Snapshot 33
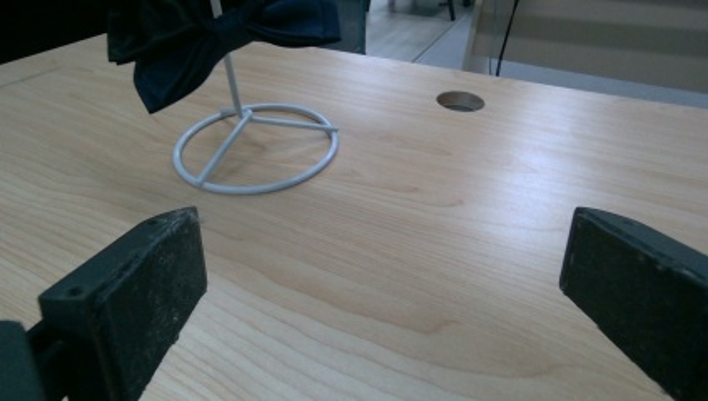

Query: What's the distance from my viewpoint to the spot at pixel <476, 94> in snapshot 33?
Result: 392 mm.
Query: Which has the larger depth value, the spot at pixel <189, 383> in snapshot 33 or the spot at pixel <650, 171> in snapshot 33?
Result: The spot at pixel <650, 171> in snapshot 33.
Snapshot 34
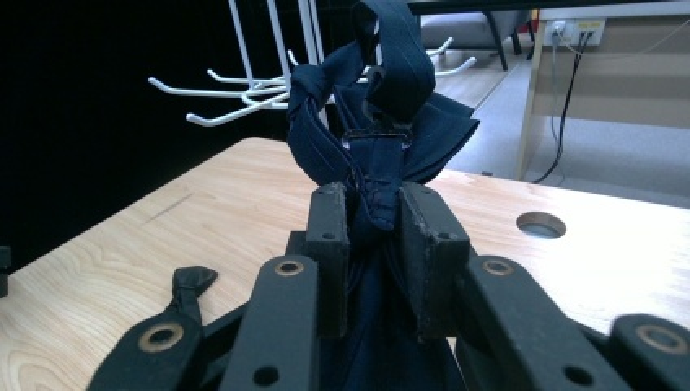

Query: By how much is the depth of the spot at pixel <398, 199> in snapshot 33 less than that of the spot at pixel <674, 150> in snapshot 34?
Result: 1341 mm.
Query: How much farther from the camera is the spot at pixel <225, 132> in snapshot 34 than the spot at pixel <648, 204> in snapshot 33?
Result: 1181 mm.
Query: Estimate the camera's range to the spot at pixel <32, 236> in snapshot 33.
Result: 232 mm.
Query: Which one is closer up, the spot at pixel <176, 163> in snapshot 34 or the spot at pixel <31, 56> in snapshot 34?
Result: The spot at pixel <31, 56> in snapshot 34.
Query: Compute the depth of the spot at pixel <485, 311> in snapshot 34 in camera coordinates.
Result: 62 mm.
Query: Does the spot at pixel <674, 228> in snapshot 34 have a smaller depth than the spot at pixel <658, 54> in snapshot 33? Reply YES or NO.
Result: YES.
